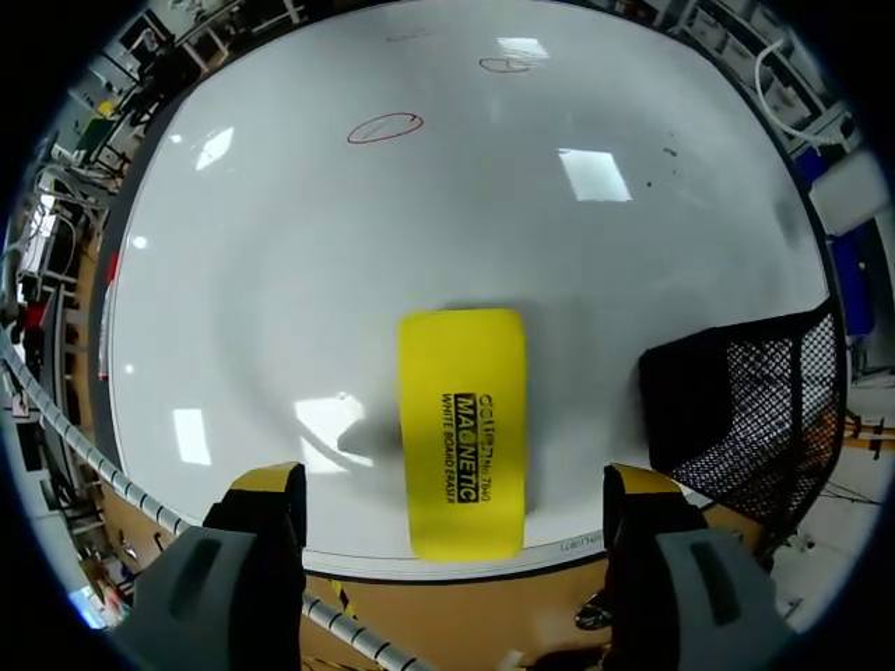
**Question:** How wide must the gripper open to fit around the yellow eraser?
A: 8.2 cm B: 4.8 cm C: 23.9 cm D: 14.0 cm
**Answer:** B

